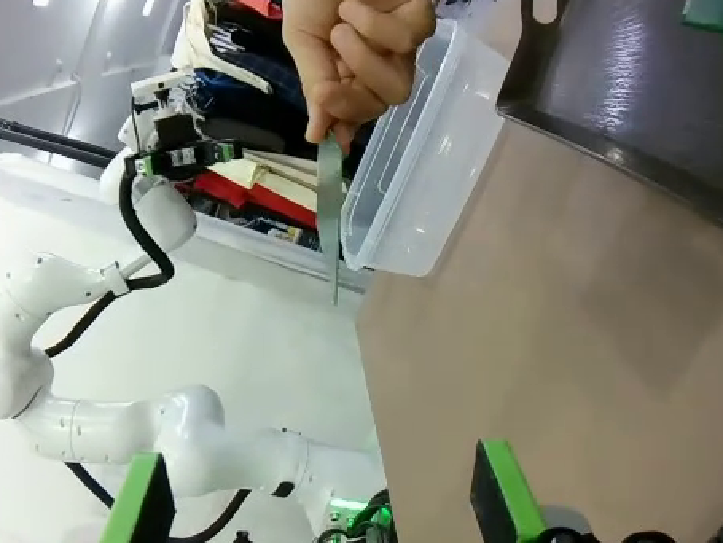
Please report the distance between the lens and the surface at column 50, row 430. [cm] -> I'd estimate 80.0 centimeters.
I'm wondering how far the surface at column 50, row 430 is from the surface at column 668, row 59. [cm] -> About 94.1 centimeters.
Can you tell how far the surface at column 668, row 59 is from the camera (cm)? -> Its depth is about 37.4 centimeters.
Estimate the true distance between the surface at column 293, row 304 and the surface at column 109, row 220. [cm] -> About 73.0 centimeters, straight-line.
